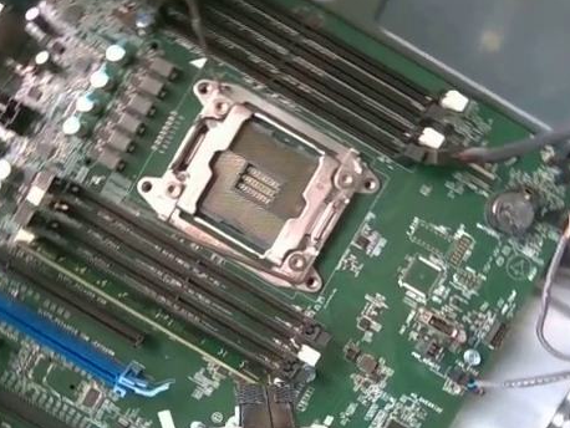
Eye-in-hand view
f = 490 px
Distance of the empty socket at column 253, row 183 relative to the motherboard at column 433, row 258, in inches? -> 3.8
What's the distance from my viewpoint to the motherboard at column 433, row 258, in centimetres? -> 24.8
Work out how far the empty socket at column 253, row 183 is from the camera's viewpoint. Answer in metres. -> 0.242
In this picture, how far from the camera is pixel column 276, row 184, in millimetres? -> 242
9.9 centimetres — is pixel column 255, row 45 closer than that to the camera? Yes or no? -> no
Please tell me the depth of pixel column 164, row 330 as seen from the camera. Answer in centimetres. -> 23.7
